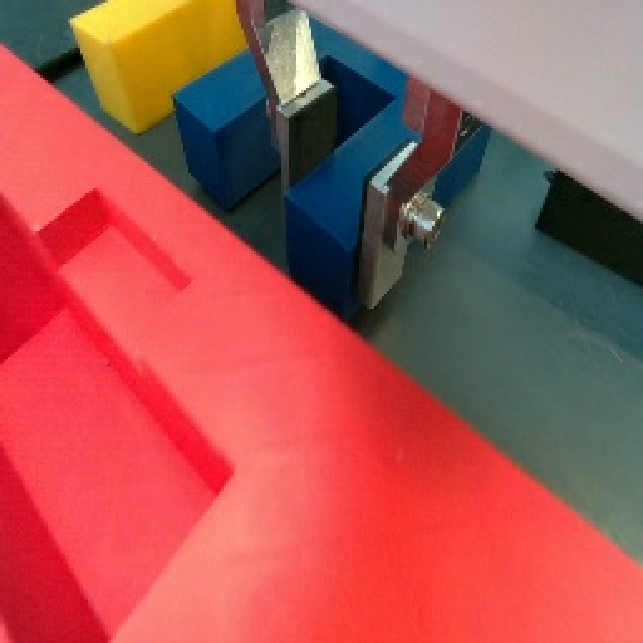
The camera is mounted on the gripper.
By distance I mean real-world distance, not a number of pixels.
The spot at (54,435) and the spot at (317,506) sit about 10.0 cm from each other.
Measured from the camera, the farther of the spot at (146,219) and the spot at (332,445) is the spot at (146,219).
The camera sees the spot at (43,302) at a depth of 13.7 cm.
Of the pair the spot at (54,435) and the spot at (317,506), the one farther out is the spot at (54,435).
